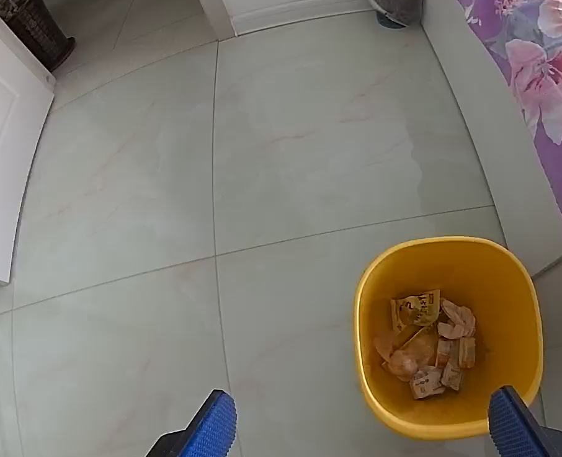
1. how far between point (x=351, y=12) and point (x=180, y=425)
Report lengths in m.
Around 1.301 meters.
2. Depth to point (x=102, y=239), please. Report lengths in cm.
99.3 centimeters.
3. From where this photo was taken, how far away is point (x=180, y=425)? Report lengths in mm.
Around 754 millimeters.
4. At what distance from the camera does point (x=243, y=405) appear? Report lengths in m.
I'd say 0.740 meters.
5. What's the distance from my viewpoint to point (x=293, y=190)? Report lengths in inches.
It's 35.4 inches away.
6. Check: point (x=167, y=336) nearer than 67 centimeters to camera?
No
